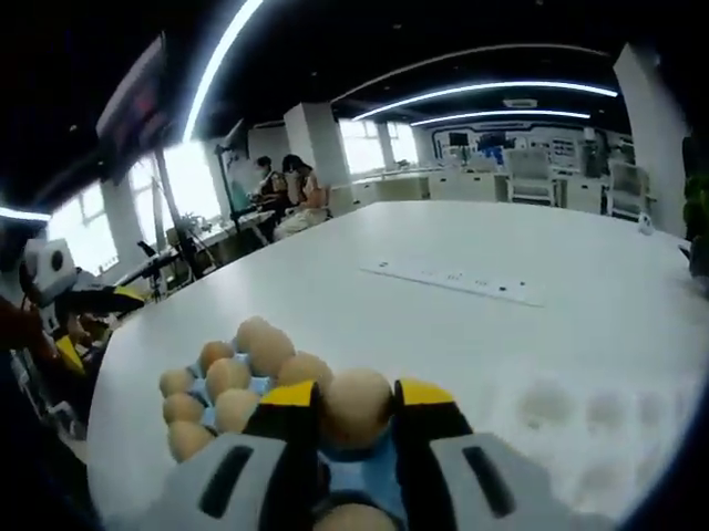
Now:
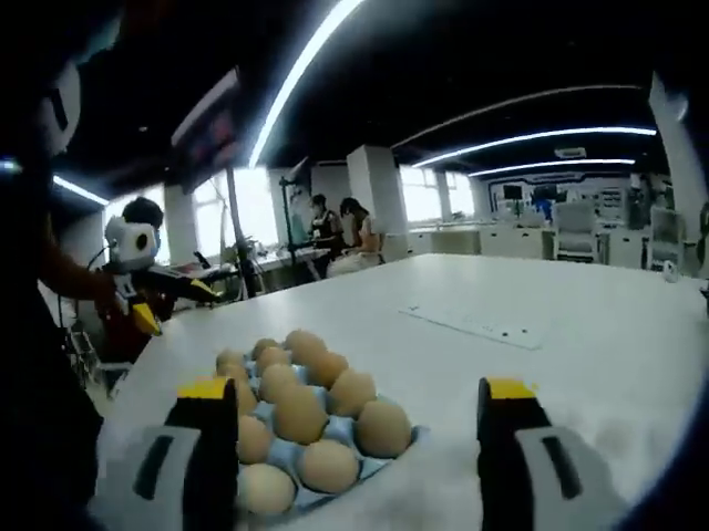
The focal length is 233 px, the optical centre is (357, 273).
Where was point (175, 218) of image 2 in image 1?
[117, 212]
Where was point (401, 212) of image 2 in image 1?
[343, 165]
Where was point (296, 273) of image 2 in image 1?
[242, 242]
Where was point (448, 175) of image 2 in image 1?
[389, 125]
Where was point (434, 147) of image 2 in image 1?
[375, 99]
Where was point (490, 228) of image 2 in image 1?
[438, 174]
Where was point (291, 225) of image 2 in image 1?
[231, 192]
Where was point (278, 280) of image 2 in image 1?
[226, 251]
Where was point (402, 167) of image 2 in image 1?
[341, 121]
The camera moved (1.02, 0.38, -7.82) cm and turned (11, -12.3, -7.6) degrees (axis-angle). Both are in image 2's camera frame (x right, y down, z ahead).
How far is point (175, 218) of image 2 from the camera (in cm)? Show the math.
In image 1: (117, 212)
Lens distortion: too large to triangulate
Depth ≈ 326.2 cm
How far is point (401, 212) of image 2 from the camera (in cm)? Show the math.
In image 1: (343, 165)
Lens distortion: too large to triangulate
Depth ≈ 455.8 cm
